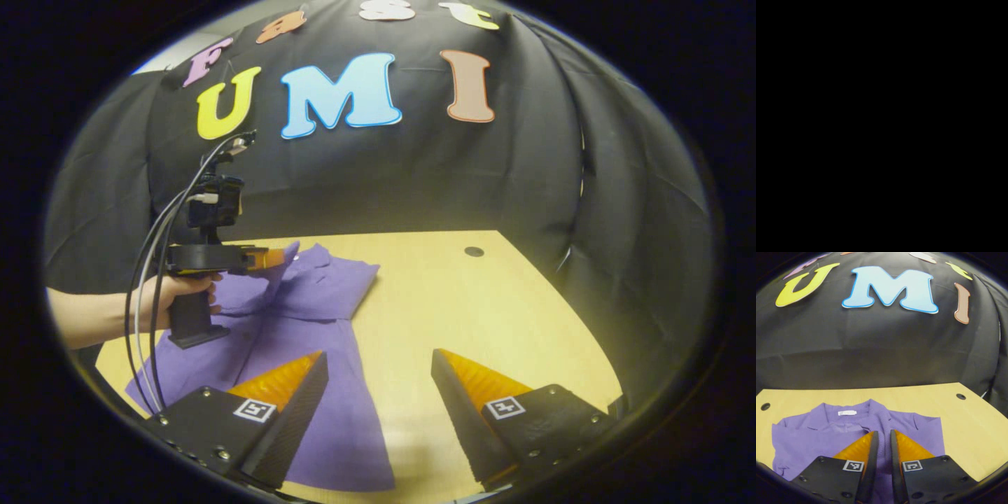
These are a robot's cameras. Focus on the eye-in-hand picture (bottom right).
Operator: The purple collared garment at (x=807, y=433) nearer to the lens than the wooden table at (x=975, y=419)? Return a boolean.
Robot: true
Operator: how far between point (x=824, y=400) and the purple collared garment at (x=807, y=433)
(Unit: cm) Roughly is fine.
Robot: ~20 cm
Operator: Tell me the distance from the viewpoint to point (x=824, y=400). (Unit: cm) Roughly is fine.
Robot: ~40 cm
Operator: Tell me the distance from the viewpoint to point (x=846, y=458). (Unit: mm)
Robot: ~70 mm
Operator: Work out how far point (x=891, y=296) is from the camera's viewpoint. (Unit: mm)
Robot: ~315 mm
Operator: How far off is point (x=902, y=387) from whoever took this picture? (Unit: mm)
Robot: ~526 mm
